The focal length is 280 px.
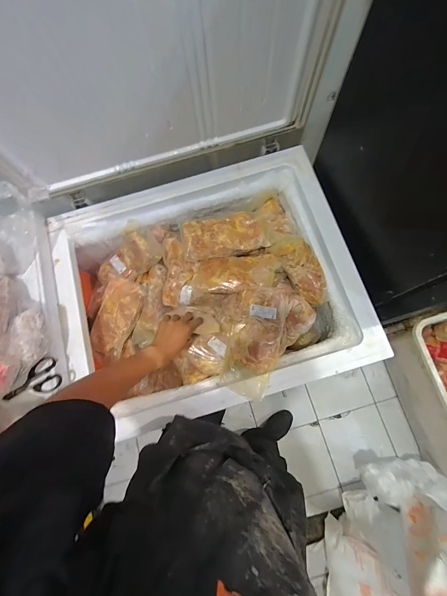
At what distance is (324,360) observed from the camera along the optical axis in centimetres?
71.4

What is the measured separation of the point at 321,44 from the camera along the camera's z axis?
603mm

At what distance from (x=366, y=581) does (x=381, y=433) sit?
0.544 metres

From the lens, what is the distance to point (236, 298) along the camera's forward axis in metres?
0.796

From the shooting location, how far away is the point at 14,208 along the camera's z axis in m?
0.663

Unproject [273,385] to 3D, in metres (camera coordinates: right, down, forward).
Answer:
(0.123, 0.216, 0.688)

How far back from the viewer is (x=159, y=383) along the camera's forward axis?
899mm

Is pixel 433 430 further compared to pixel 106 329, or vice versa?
pixel 433 430

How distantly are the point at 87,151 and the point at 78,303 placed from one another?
40.0 centimetres

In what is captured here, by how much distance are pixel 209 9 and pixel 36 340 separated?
72.6 cm

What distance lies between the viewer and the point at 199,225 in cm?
82.8

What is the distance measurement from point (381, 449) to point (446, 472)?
0.799 ft

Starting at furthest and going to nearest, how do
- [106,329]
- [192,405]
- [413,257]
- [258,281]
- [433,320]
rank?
1. [433,320]
2. [106,329]
3. [258,281]
4. [192,405]
5. [413,257]

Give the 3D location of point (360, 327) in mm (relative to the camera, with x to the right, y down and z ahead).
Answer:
(357, 76, 727)

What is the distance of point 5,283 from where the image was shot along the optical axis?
641 mm

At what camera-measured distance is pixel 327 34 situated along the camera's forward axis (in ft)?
1.940

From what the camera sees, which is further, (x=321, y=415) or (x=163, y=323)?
(x=321, y=415)

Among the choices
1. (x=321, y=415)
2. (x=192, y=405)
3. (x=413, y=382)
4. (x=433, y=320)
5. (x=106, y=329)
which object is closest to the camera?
(x=192, y=405)

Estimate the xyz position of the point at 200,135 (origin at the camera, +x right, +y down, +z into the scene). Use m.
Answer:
(-0.059, -0.420, 0.722)

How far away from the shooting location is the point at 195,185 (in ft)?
2.795

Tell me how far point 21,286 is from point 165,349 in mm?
410

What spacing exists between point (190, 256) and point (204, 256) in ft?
0.135

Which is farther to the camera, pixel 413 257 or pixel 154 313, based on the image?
pixel 154 313
